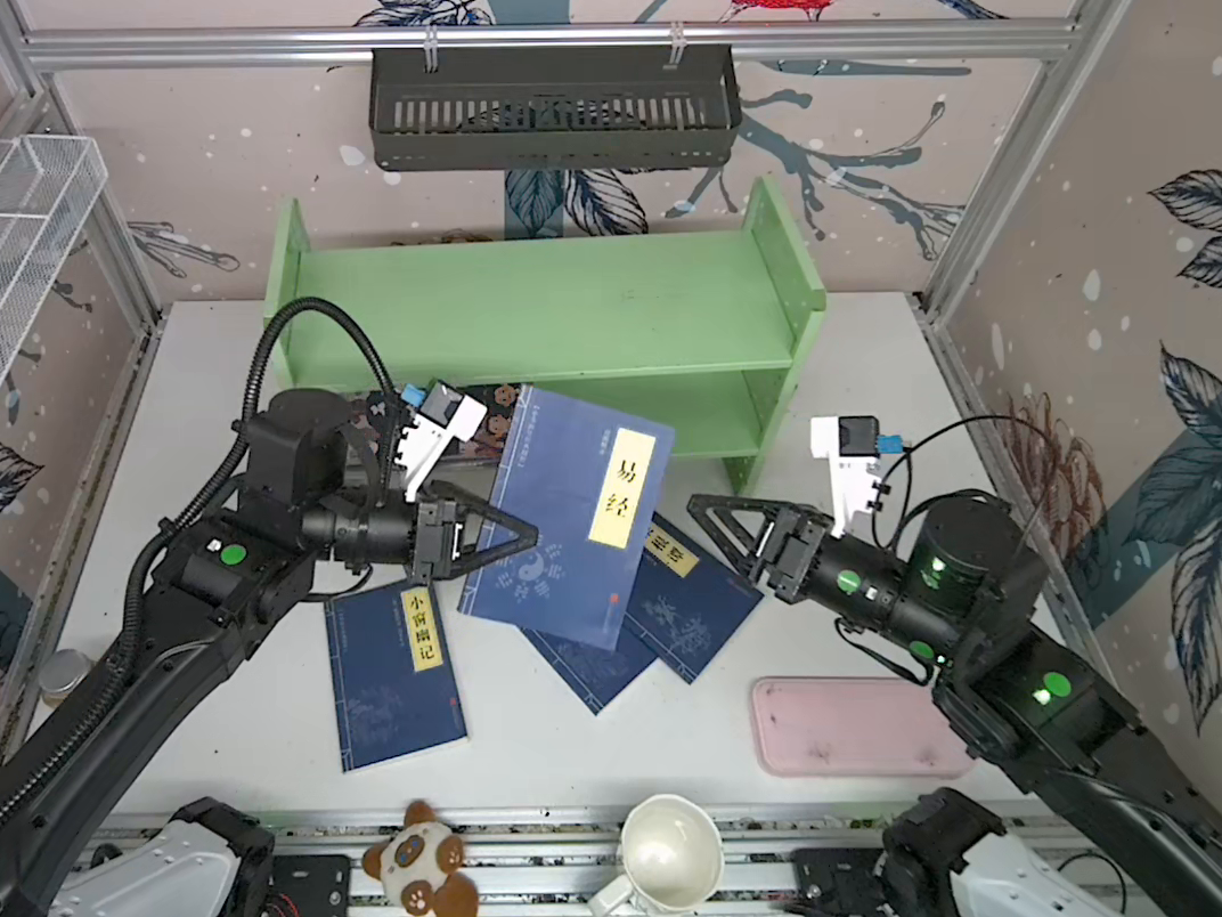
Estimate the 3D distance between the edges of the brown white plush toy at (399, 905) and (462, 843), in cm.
7.1
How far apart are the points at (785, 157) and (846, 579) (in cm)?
67.5
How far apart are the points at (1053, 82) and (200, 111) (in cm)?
102.1
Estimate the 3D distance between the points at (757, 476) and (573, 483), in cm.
39.0
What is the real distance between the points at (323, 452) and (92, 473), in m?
0.693
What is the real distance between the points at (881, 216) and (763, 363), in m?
0.503
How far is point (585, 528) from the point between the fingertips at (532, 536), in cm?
4.2
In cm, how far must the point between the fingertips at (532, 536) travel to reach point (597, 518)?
5.3
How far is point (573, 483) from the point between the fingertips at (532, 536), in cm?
5.5
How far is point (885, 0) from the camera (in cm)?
93.3
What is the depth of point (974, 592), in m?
0.510
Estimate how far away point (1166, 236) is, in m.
0.817
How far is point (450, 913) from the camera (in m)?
0.737
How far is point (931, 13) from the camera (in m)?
0.944
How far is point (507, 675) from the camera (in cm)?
88.1
